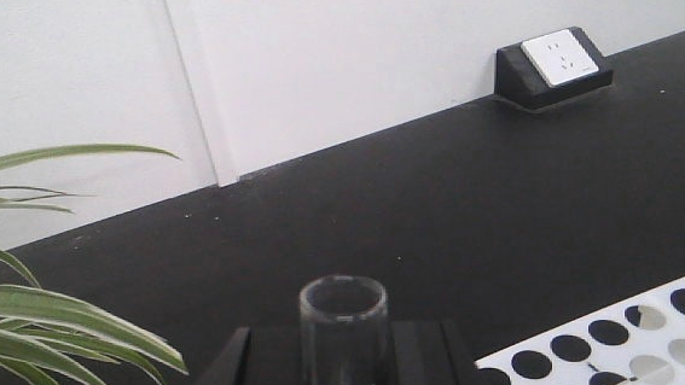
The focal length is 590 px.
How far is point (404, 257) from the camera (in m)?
0.61
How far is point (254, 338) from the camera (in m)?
0.11
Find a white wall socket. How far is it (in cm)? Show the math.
Pixel: (556, 53)
Endpoints: (543, 35), (575, 78)
Apparent size = sqrt((575 - 543)^2 + (78 - 35)^2) = 54 px
Real size: about 8.3 cm
Distance from the camera = focal length * real size / apparent size = 590 * 8.3 / 54 = 90.7 cm
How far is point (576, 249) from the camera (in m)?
0.58
